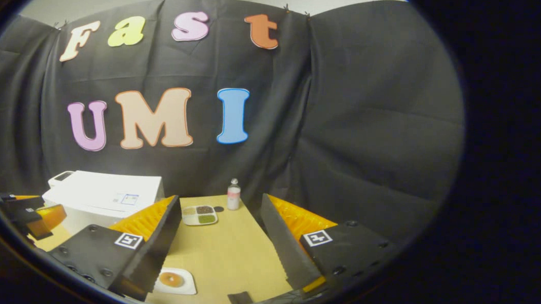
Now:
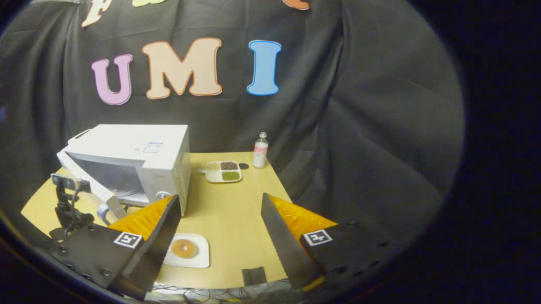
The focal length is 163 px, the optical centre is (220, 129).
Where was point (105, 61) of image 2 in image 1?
[81, 105]
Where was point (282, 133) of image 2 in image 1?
[254, 175]
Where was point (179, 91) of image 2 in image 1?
[152, 142]
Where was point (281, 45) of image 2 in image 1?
[248, 91]
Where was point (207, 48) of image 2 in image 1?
[177, 99]
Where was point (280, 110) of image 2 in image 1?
[250, 156]
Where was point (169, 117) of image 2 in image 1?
[144, 166]
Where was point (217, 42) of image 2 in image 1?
[187, 92]
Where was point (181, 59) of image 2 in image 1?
[153, 110]
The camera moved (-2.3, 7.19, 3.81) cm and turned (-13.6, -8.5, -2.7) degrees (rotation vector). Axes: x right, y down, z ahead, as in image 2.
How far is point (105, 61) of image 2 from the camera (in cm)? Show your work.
Same point in image 1: (81, 105)
Lens distortion: too large to triangulate
Estimated depth ≈ 60.2 cm
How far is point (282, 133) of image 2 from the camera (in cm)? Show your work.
Same point in image 1: (254, 175)
Lens distortion: too large to triangulate
Estimated depth ≈ 82.7 cm
